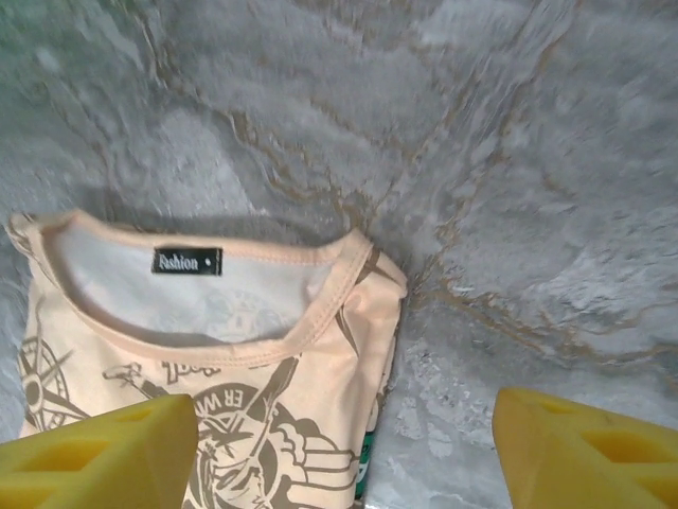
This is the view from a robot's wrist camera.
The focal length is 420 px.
Sideways move to line up with the t-shirt at 213,351, please.
a. 6.9 centimeters to the right b. 6.9 centimeters to the left
-> b.
